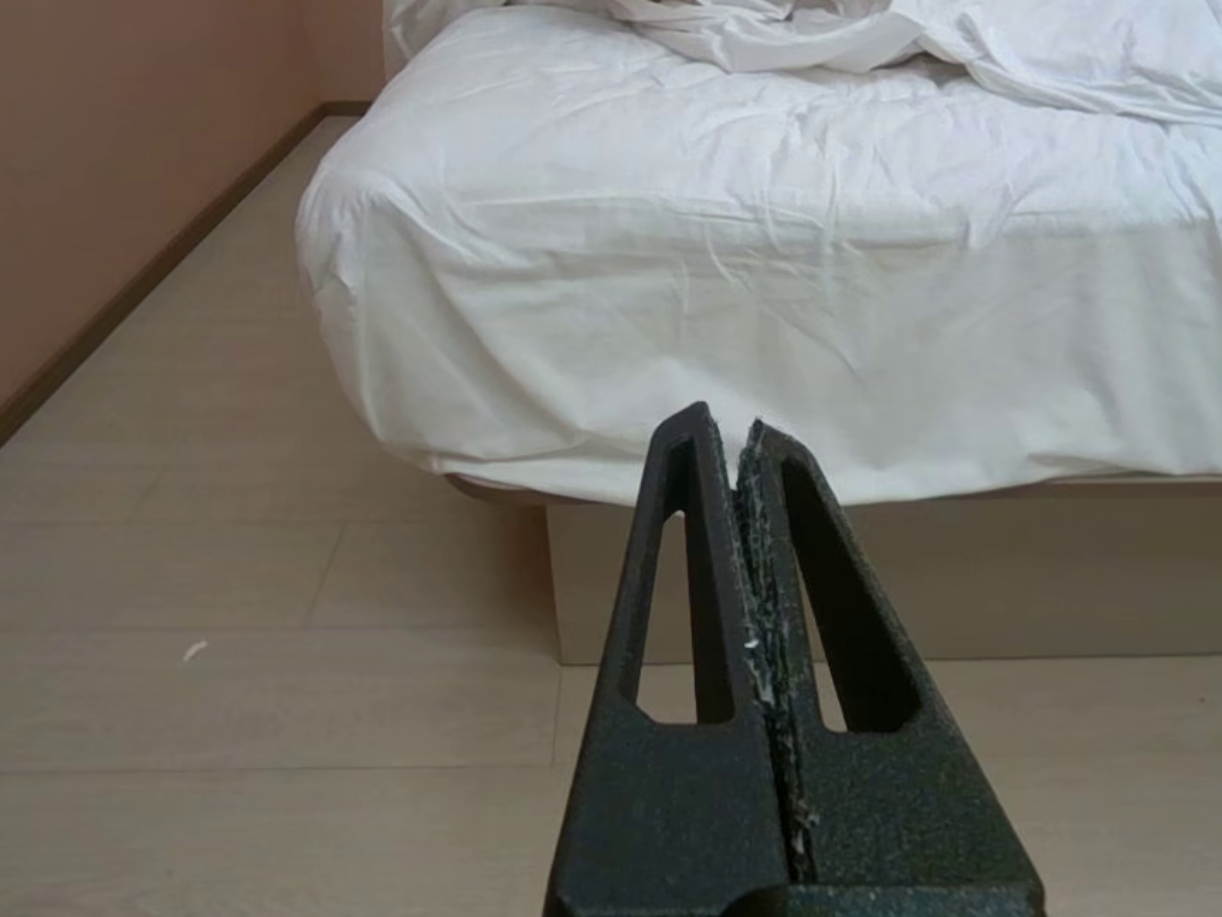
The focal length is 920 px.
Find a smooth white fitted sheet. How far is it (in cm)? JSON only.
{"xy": [1008, 292], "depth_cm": 68.9}
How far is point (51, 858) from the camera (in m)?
0.84
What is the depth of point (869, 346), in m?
0.71
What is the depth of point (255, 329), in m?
1.62
